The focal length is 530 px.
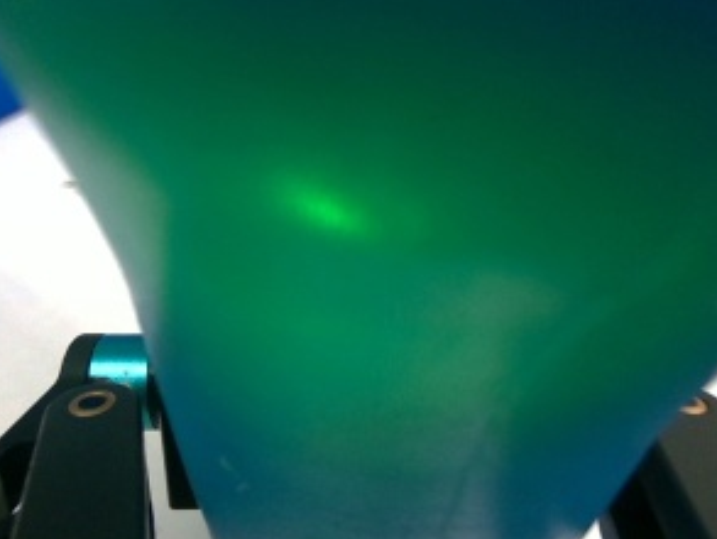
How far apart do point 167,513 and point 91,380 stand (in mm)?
97

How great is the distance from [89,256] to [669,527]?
227 mm

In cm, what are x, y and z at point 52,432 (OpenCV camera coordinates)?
(-3.9, 2.1, 6.3)

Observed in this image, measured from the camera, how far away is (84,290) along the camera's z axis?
212 millimetres

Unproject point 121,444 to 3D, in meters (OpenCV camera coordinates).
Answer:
(-0.029, 0.022, 0.063)

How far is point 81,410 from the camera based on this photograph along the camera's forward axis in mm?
68

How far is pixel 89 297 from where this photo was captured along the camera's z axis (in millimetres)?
210

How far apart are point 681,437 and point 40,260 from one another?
0.771 feet

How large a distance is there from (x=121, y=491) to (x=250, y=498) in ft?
0.061

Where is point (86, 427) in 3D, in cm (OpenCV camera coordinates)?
(-3.5, 2.1, 6.5)

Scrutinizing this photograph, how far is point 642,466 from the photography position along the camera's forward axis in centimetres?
7.2

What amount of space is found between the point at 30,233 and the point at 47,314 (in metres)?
0.053

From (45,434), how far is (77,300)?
16.4cm

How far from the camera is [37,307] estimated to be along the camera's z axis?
203mm

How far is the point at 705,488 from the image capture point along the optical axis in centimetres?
6.5

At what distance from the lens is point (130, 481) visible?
58 mm

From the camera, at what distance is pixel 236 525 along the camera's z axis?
0.075 meters

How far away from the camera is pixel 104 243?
0.763 feet
